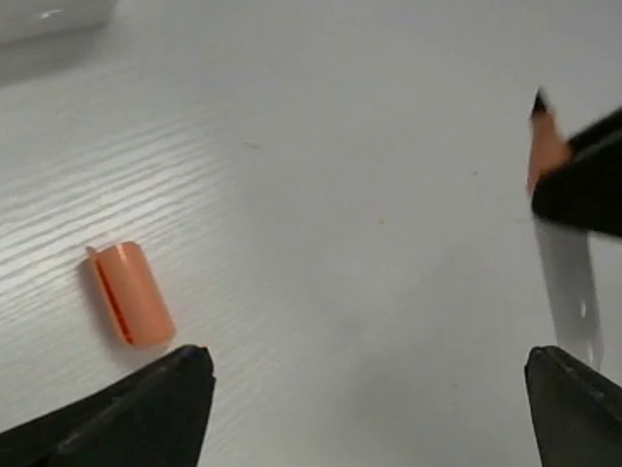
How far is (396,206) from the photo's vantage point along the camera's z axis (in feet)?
1.131

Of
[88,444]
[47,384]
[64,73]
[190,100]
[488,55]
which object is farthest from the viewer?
[488,55]

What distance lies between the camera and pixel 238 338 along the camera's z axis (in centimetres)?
27.9

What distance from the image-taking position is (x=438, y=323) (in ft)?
1.081

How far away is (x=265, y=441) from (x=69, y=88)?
0.166 meters

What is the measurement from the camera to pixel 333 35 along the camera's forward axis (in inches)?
14.45

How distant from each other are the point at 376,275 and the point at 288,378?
0.072 m

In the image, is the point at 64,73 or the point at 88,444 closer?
the point at 88,444

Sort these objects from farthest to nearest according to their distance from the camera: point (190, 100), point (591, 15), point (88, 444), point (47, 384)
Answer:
point (591, 15) > point (190, 100) > point (47, 384) > point (88, 444)

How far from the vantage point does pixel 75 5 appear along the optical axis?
10.98 inches

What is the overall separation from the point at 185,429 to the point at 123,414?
0.030 meters

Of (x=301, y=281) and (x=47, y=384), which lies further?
(x=301, y=281)

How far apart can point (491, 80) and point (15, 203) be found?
29.1 cm

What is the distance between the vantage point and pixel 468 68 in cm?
41.2

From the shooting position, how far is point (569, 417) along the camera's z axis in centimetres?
10.8

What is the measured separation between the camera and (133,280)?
25.3 cm

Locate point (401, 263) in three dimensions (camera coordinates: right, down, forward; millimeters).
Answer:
(47, 16, 332)

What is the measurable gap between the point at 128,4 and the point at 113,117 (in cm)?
5.9

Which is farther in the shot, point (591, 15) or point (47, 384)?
point (591, 15)

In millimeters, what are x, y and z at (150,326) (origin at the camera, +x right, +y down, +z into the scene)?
(-59, 35, 250)

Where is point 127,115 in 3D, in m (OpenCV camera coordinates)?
(-0.077, -0.050, 0.293)

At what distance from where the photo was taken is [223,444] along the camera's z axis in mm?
259

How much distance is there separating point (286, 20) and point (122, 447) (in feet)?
0.953
